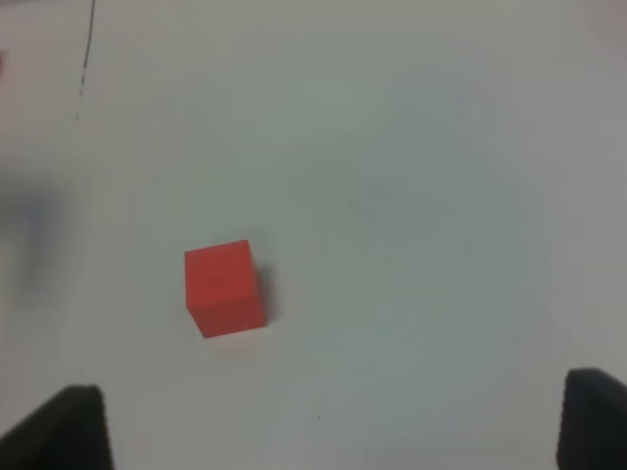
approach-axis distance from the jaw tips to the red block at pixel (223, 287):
24 cm
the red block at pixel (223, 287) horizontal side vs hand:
left
